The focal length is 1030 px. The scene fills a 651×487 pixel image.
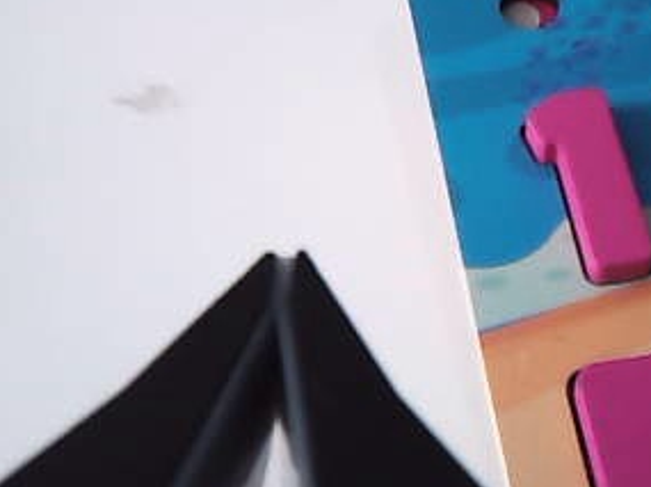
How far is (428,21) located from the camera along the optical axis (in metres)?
0.221

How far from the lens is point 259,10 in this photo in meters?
0.321

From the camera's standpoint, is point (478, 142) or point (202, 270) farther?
point (202, 270)

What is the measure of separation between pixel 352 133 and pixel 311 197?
2.5cm

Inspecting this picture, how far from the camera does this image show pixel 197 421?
7.9 cm

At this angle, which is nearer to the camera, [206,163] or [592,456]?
[592,456]

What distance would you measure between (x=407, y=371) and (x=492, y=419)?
0.069 ft

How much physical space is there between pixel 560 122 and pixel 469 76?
0.024 meters

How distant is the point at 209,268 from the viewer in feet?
0.811

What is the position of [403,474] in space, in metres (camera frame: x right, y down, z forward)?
(0.005, 0.015, 0.072)

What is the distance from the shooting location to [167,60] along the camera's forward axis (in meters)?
0.309

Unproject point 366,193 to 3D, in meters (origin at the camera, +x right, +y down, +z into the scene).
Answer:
(0.010, -0.012, 0.257)

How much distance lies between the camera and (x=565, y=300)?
19.0 centimetres

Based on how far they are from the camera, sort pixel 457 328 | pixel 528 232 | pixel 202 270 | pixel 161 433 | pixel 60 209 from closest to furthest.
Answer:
pixel 161 433
pixel 528 232
pixel 457 328
pixel 202 270
pixel 60 209

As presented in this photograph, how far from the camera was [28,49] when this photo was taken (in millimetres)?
324

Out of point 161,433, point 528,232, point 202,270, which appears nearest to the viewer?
point 161,433

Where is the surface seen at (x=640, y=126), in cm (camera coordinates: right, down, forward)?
(6.2, -2.3, 20.2)

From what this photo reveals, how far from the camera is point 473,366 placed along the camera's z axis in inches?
8.48

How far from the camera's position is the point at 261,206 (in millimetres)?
259

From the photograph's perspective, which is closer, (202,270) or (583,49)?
(583,49)

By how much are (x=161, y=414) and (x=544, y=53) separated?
15.4cm

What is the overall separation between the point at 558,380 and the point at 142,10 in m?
0.203

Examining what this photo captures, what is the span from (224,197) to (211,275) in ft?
0.085
